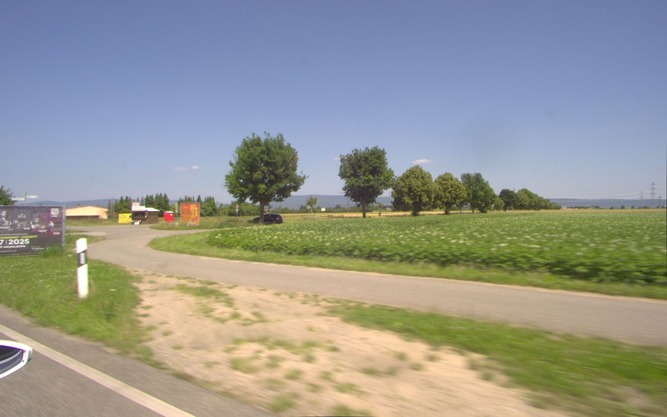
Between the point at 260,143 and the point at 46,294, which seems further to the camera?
the point at 260,143

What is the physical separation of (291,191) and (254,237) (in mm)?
30650

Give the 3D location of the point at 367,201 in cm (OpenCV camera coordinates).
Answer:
(599, -235, 6172)

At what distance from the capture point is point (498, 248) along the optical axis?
10.1 metres

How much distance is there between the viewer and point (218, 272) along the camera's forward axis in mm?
9509

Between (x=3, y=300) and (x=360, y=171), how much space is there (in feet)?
178

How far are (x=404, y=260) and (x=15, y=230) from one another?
46.6 ft

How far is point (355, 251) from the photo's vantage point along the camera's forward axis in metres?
12.1

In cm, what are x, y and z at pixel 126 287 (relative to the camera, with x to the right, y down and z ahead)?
(-414, 139, 679)

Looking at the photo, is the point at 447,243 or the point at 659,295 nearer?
the point at 659,295

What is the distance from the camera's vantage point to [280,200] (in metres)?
48.5

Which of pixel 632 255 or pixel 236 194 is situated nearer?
pixel 632 255

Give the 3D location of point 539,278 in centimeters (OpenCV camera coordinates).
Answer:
(487, 146, 809)

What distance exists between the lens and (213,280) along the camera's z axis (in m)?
8.23

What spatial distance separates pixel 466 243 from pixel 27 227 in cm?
1601

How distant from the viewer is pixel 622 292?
21.8 feet

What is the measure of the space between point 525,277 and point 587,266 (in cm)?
177

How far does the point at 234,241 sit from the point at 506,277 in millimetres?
11985

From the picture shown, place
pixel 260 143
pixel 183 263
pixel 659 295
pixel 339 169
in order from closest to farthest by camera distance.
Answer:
pixel 659 295 < pixel 183 263 < pixel 260 143 < pixel 339 169

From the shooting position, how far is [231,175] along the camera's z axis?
4603 cm

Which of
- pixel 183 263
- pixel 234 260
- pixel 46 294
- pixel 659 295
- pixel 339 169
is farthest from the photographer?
pixel 339 169

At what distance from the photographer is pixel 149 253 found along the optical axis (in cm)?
1474

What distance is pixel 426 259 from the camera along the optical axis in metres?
10.1
